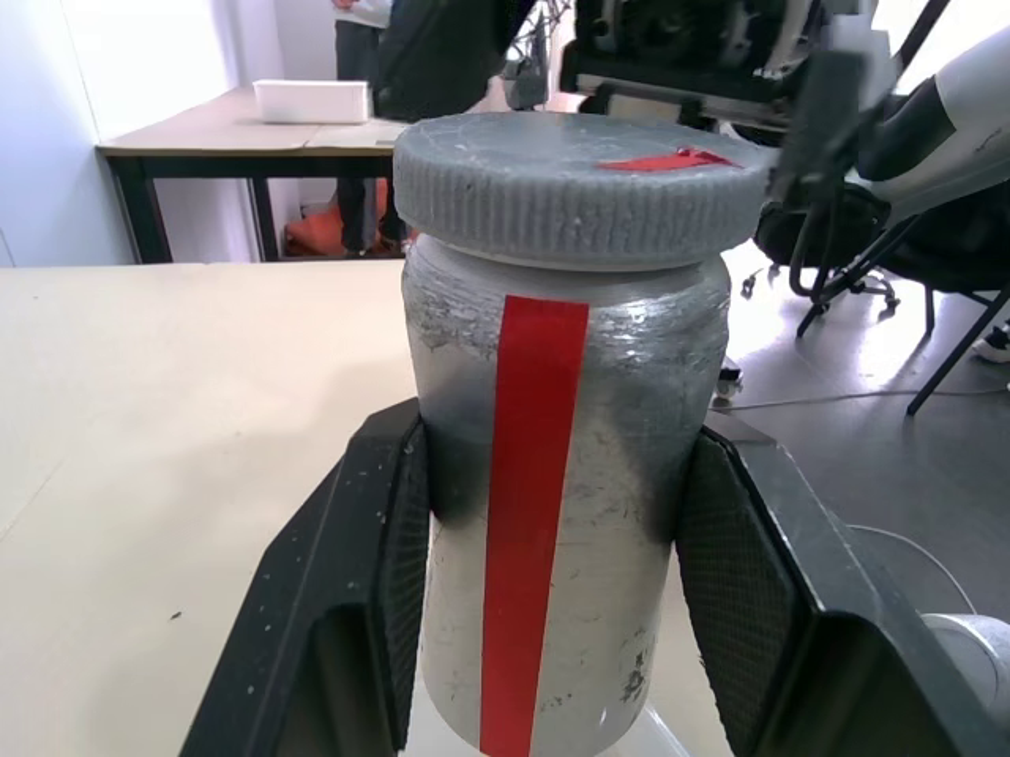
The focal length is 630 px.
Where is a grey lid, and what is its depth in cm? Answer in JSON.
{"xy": [513, 188], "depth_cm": 6.2}
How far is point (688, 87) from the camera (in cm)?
16.1
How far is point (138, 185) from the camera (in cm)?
112.0
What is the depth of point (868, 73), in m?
0.126
